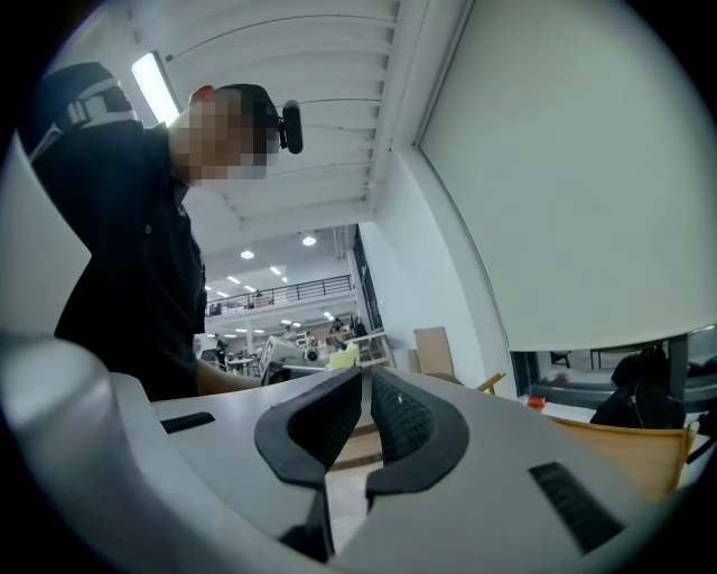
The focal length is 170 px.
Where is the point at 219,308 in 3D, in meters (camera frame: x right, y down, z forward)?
(-4.498, 0.737, 4.204)

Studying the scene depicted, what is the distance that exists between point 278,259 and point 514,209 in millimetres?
5186

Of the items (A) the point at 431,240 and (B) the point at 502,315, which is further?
(A) the point at 431,240

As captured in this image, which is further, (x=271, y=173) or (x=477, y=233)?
(x=271, y=173)

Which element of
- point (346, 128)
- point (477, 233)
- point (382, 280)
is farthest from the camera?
point (382, 280)

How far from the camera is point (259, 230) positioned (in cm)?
208.7

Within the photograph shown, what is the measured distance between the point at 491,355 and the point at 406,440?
1078 millimetres

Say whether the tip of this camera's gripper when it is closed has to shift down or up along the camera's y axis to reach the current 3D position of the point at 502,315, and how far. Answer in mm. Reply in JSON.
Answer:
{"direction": "down", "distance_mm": 131}

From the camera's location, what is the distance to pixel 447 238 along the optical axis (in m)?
1.001

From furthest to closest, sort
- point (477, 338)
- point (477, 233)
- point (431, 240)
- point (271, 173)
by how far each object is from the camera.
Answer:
point (271, 173) → point (431, 240) → point (477, 233) → point (477, 338)

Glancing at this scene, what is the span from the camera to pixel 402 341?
2175mm

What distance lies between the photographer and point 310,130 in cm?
120.8

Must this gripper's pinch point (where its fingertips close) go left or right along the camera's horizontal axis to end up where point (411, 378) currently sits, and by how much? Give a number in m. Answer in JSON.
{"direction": "right", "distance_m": 0.033}

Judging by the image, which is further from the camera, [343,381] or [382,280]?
[382,280]

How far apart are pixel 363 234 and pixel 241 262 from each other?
371.6 centimetres

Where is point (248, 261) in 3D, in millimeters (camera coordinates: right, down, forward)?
(-3445, -674, 4348)

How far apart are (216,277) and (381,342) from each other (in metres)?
5.189

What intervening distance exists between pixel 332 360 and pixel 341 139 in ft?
6.460

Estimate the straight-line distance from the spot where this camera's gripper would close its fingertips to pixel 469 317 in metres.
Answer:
0.987

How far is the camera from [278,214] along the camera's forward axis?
7.072 ft

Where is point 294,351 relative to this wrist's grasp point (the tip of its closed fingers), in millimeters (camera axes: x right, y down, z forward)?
(-116, 61, 159)

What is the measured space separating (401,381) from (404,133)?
1.830m

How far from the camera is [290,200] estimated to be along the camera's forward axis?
1.989 metres

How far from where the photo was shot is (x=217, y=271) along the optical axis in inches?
161.45

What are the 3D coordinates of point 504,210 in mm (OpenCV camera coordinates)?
(733, -395, 705)

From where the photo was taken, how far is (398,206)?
155.8 cm

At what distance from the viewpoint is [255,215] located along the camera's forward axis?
2032 millimetres
